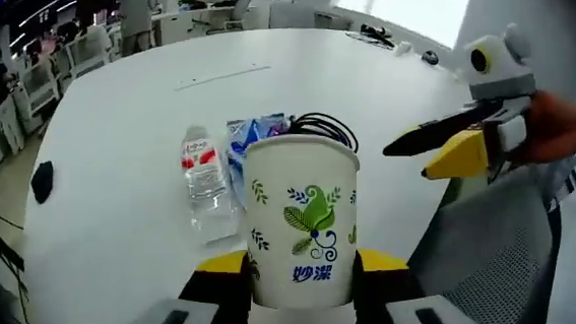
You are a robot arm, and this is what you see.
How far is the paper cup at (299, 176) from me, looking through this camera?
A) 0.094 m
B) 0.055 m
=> A
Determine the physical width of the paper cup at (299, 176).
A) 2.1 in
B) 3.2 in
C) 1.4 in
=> A
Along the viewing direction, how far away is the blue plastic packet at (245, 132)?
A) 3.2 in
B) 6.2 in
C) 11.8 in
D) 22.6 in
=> C
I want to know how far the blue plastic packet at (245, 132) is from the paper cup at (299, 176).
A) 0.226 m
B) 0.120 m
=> A
